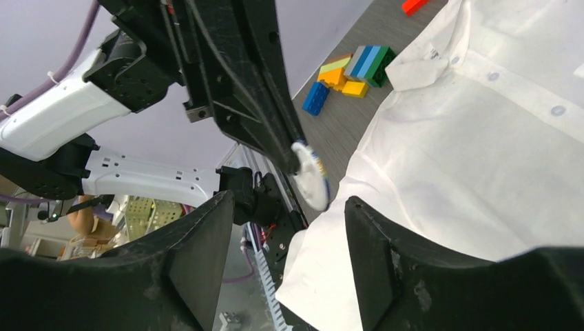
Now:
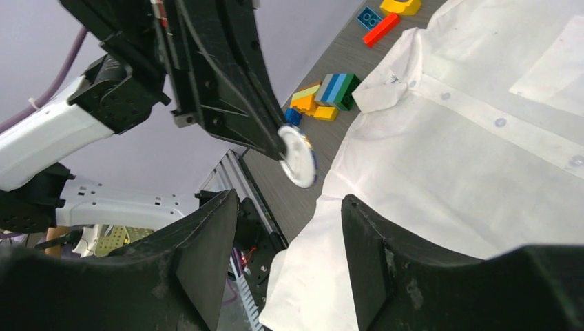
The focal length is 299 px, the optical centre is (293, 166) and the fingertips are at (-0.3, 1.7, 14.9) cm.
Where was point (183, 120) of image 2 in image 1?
[195, 114]
